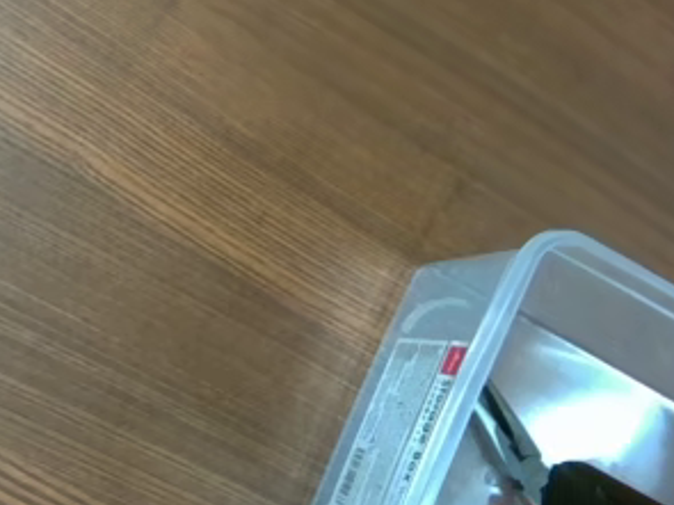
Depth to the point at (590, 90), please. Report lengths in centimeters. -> 42.6 cm
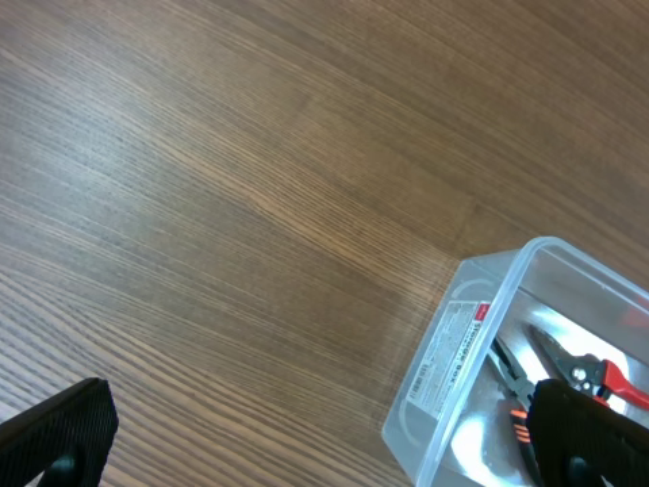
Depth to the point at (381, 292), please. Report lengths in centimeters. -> 34.7 cm
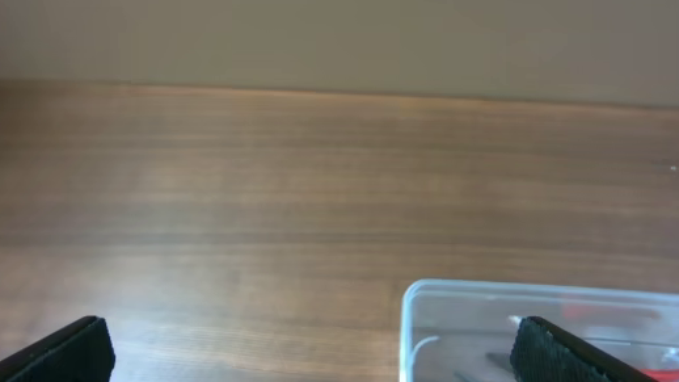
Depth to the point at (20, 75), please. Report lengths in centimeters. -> 62.5 cm
